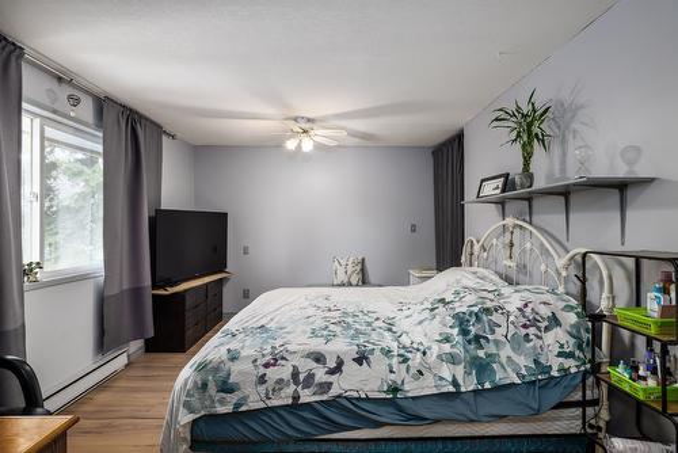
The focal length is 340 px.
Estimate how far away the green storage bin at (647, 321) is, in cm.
131.9
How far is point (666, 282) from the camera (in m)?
1.311
